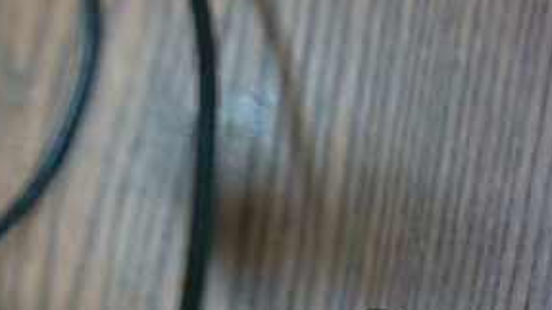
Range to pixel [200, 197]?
16.8 centimeters.
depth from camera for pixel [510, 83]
15.2 centimeters.
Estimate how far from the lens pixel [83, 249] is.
17.7 centimeters.
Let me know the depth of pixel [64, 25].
17.0 centimeters.
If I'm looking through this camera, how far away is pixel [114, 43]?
16.8 centimeters.
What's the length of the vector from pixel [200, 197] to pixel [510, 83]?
7.9 centimeters.
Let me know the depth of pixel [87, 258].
17.7 centimeters.
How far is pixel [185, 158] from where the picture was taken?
16.8 centimeters.
